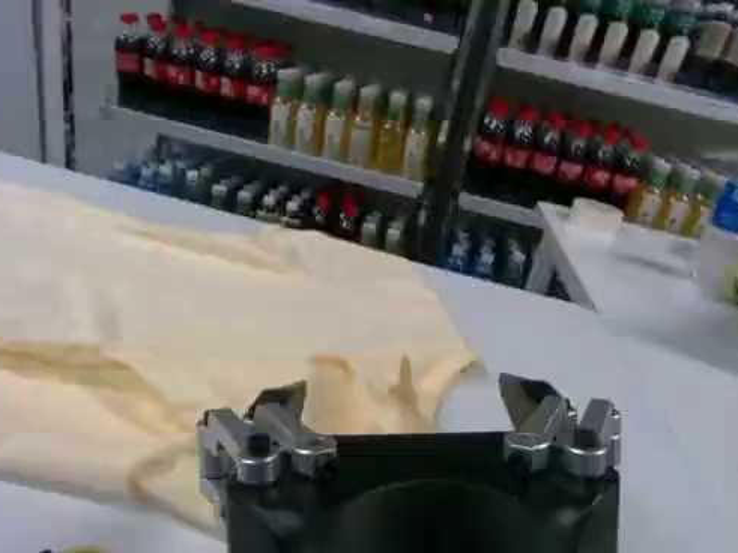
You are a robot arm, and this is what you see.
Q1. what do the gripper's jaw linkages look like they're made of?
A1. Silvery metal

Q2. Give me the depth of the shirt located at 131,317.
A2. 0.37 m

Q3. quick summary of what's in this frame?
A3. A gripper is over a white table with a rumpled cream-colored cloth on it, and shelves of bottled drinks stand in the background.

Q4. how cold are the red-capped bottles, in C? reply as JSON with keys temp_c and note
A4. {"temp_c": null, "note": "can't tell temperature from a photo"}

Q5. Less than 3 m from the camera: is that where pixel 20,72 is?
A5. Yes

